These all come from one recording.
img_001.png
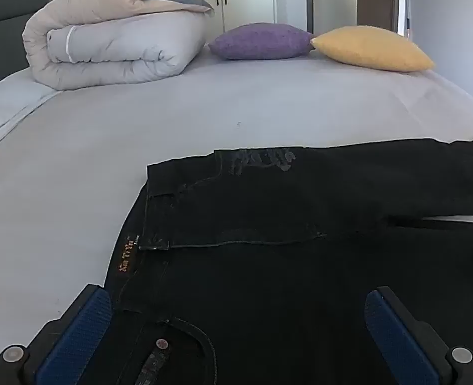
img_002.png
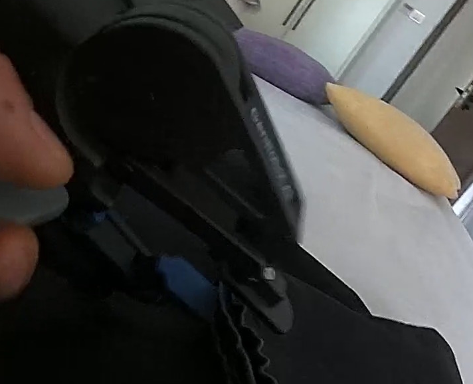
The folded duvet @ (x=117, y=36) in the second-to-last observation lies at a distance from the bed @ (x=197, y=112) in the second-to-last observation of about 48 cm.
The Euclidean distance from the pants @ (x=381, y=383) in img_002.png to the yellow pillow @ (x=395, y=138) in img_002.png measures 84 cm.
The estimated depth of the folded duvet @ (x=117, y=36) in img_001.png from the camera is 89 cm.
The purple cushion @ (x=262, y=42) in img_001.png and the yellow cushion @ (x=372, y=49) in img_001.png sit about 39 cm from each other.
